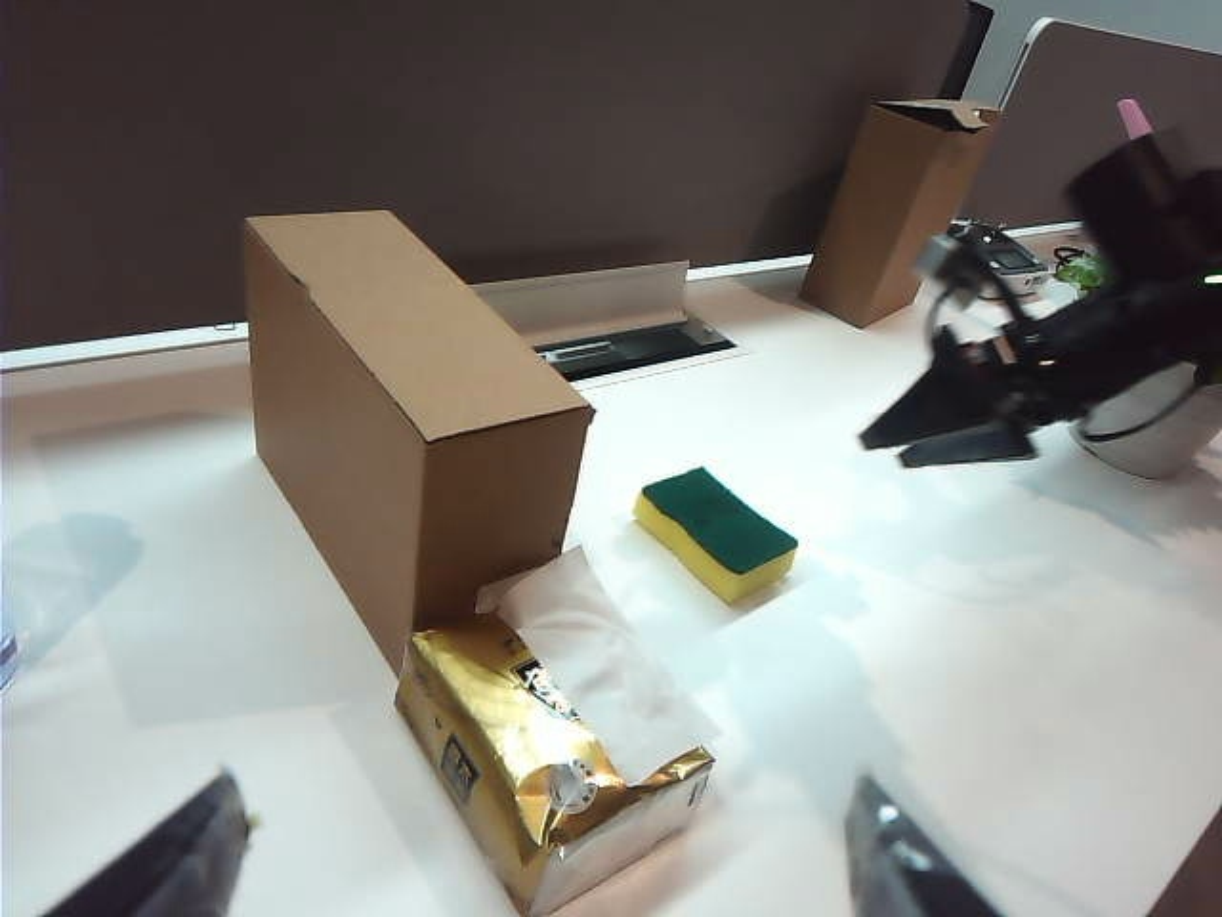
the sponge near 736,553 distance from the brown box near 417,438 - 0.280 m.
real length of the sponge - 0.111 m.
depth reading for the sponge - 0.595 m.
